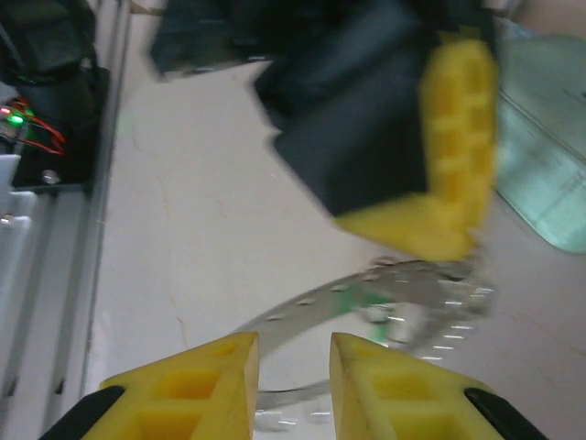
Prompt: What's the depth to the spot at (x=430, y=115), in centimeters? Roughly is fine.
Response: Depth: 8 cm.

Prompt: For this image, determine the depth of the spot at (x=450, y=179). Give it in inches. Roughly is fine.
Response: About 4 in.

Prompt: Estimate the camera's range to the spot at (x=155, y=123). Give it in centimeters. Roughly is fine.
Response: Looks like 41 cm.

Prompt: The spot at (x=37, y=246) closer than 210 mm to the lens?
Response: No

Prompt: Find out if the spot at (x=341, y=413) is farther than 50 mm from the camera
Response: Yes

